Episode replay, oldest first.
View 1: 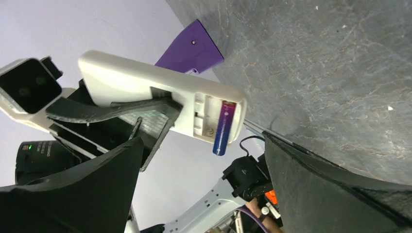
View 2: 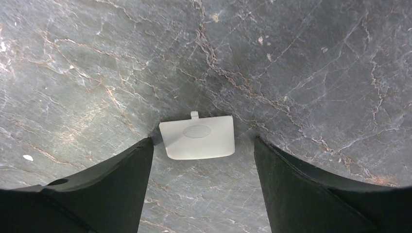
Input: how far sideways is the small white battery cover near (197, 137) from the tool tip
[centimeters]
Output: left by 0.3 cm
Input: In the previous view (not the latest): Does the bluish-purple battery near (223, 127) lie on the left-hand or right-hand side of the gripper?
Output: right
